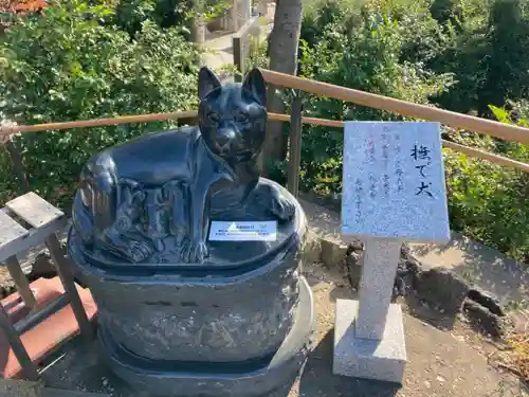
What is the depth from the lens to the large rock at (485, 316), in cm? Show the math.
Edges: (463, 307), (504, 332)
Physical size across the line of sight ≈ 33.6 cm
Apparent size = √((504 - 463)² + (332 - 307)²) = 48 px
Focal length ≈ 490 px
Distance = focal length · physical size / apparent size = 490 · 33.6 / 48 = 343.0 cm
